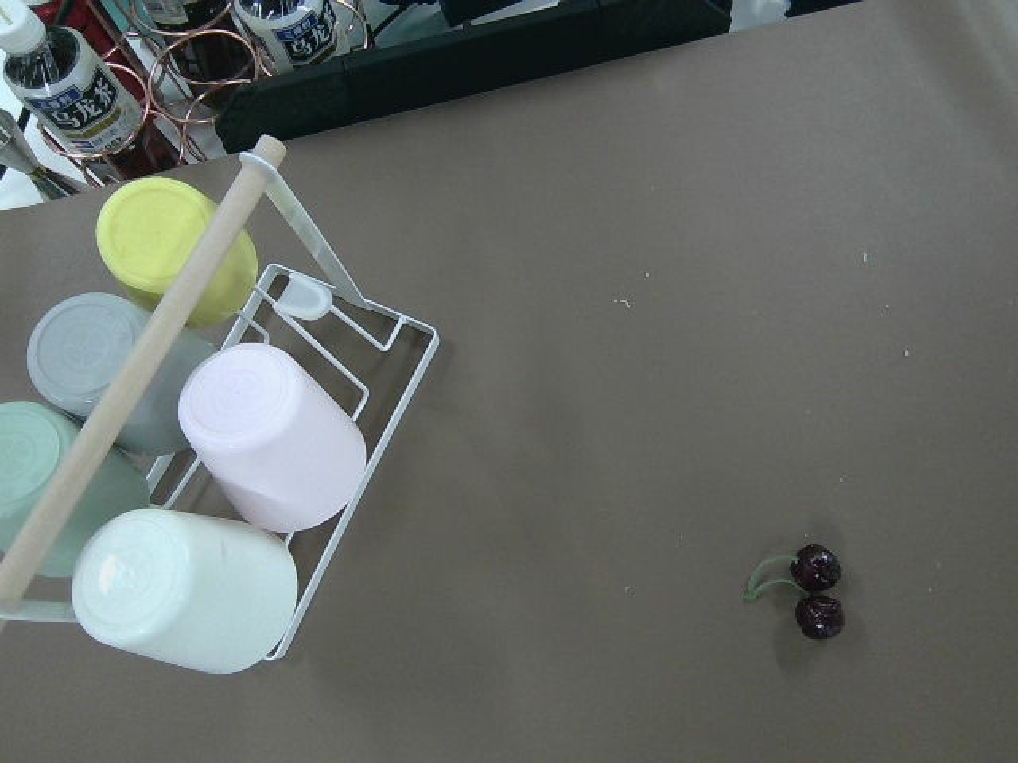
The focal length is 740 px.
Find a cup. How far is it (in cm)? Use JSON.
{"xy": [277, 444], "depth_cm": 32.4}
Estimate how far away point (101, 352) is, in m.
0.337
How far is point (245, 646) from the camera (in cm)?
34.3
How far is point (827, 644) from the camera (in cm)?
42.8
